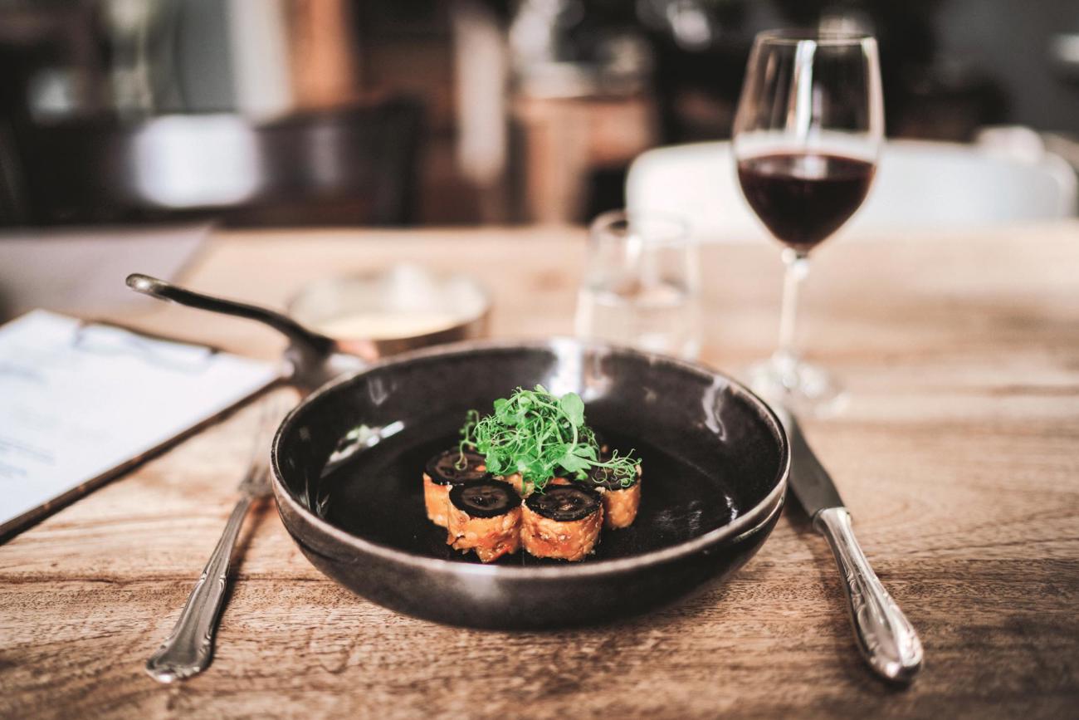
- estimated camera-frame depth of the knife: 17.4 inches
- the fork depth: 17.9 inches
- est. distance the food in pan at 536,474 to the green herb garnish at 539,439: 0.7 inches
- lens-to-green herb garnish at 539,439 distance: 18.1 inches
